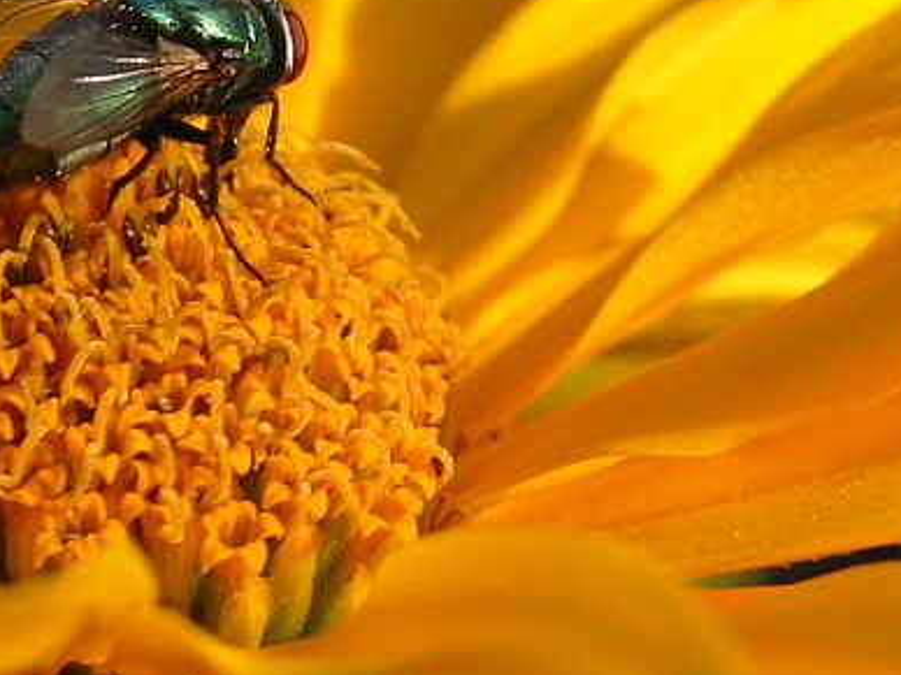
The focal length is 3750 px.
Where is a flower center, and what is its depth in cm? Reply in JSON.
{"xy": [59, 379], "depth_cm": 9.2}
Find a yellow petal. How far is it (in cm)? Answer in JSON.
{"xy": [500, 646], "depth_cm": 7.6}
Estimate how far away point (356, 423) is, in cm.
9.5
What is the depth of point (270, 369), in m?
0.094
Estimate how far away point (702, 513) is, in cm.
9.3
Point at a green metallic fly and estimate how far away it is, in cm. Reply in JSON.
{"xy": [112, 68], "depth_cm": 9.2}
